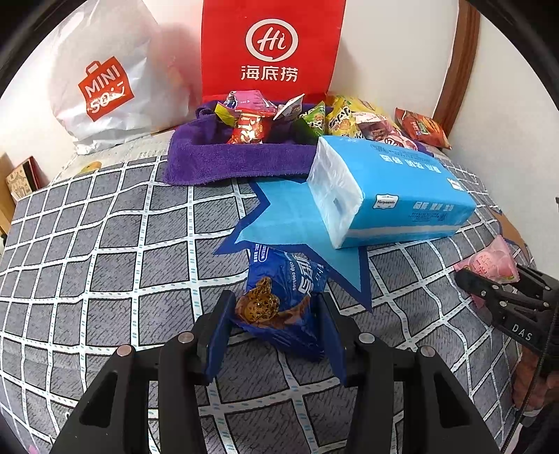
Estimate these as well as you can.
Question: The spot at column 304, row 68 — depth (inches)? Write numbers in words.
Answer: Eleven inches.

Question: Where along the depth axis is the spot at column 392, row 301, counting from the camera (inches)? Write numbers in words.
Answer: Five inches.

Question: How far are the spot at column 177, row 212 and the spot at column 310, row 238 from each other (inches)? Write numbers in words.
Answer: Four inches.

Question: From the camera's viewpoint, is the spot at column 131, row 290 closer in than the spot at column 310, row 238?
Answer: Yes.

Question: what is distance between the spot at column 392, row 301 and the spot at column 304, row 68
Report lengths in inches. Write numbers in words.
Answer: Fourteen inches.

